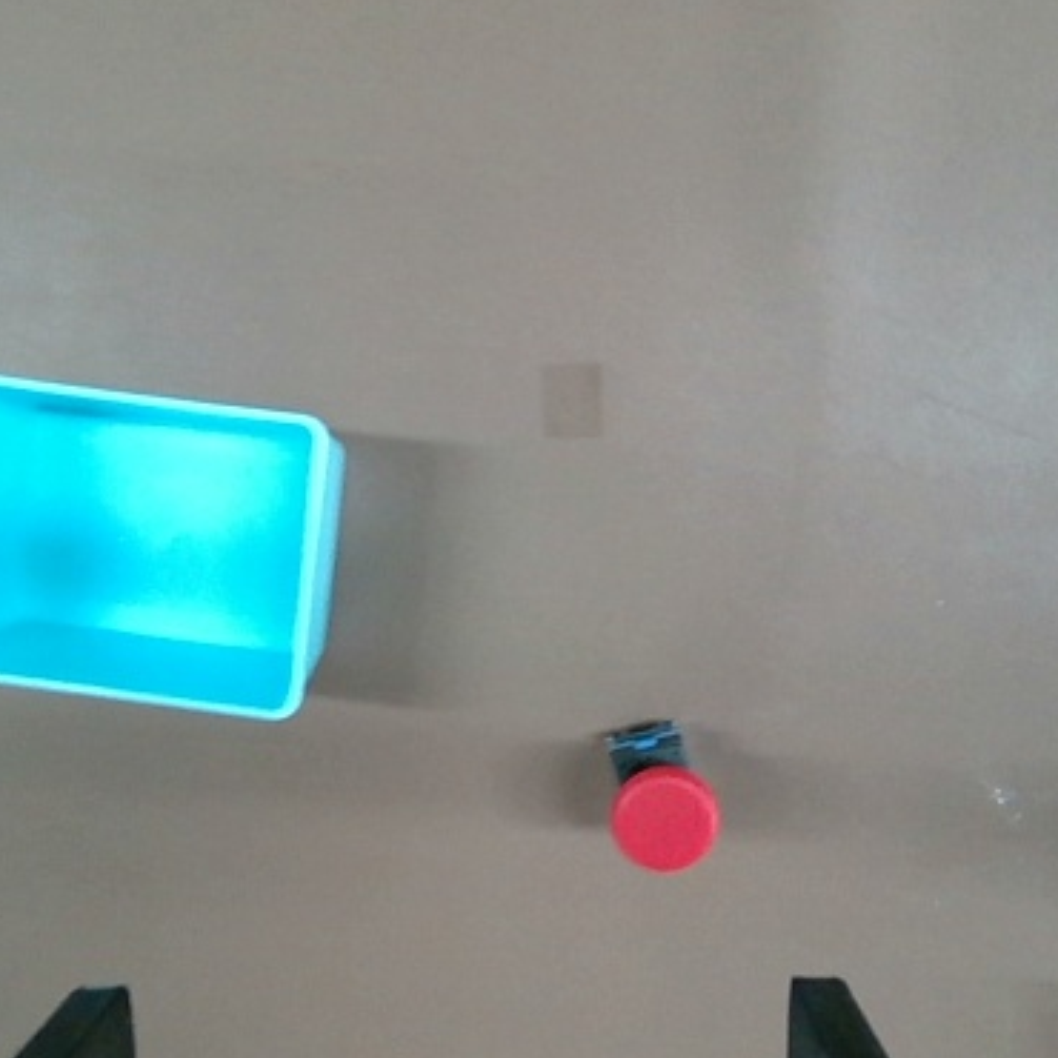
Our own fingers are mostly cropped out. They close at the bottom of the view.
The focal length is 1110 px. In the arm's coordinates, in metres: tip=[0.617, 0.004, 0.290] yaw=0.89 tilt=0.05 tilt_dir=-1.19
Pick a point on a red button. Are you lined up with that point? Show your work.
Red button: at (664, 813)
Spot straight below the gripper: (533, 640)
Offset right in the picture ≈ 0.049 m
Offset up in the picture ≈ -0.051 m
Picture right, in the arm's axes = (cos(yaw), sin(yaw)) = (cos(0.89), sin(0.89)) = (0.629, 0.777)
Picture up, in the arm's axes = (-sin(yaw), cos(yaw)) = (-0.777, 0.629)
Move = offset right × picture right + offset up × picture up = 0.049 × (0.629, 0.777) + (-0.051) × (-0.777, 0.629) = (0.070, 0.006) m
Goal = tip + move = (0.617, 0.004) + (0.070, 0.006) = (0.687, 0.010) m
Length of the move = √(0.070² + 0.006²) = 0.070 m
Lined up (within 0.02 m)? 0.070 ≥ 0.02, so no
